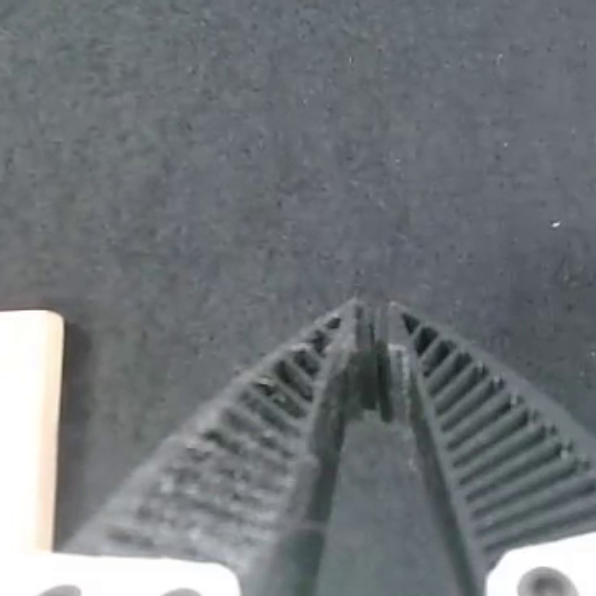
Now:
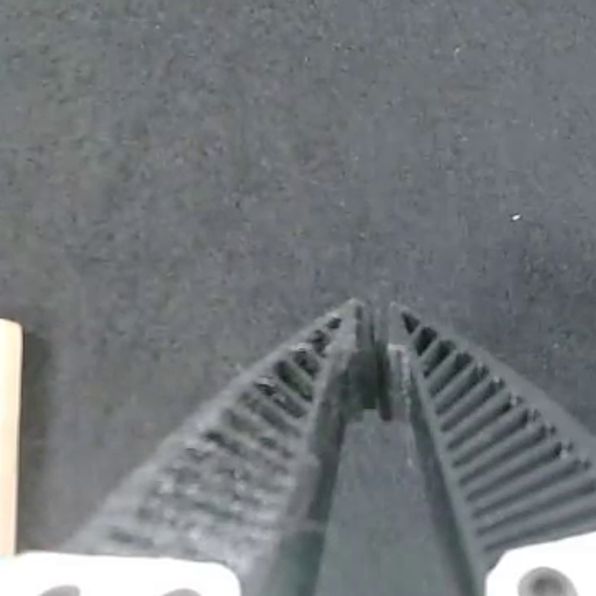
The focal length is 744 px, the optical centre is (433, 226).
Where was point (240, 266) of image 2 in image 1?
[281, 265]
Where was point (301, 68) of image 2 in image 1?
[344, 69]
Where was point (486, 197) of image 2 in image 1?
[527, 203]
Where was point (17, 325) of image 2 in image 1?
[59, 317]
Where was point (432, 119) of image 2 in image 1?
[474, 123]
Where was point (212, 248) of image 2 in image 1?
[253, 246]
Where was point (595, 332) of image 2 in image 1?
out of view
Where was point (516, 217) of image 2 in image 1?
[556, 224]
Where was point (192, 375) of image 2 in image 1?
[232, 371]
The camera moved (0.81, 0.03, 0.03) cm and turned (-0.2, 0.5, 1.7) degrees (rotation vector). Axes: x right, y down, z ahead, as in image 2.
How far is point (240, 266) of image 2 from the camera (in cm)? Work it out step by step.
Same point in image 1: (281, 265)
Lens distortion: small
Corrected for the turn = (281, 265) rotated by (0.2, -0.5, -1.7) degrees = (275, 267)
Parallax in x = 275 - 240 = 35 px
Pixels from centre = 275 - 433 = -158 px
Depth = (focal length * move right - pixels from centre * move ahead) / parallax = (744 * 0.81 - (-158) * 0.03) / 35 = (602.64 - (-4.74)) / 35 = 607.38 / 35 = 17.4 cm
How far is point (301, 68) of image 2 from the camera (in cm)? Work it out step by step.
Same point in image 1: (344, 69)
Lens distortion: small
Corrected for the turn = (344, 69) rotated by (0.2, -0.5, -1.7) degrees = (333, 69)
Parallax in x = 333 - 301 = 32 px
Pixels from centre = 333 - 433 = -100 px
Depth = (focal length * move right - pixels from centre * move ahead) / parallax = (744 * 0.81 - (-100) * 0.03) / 32 = (602.64 - (-3)) / 32 = 605.64 / 32 = 18.9 cm
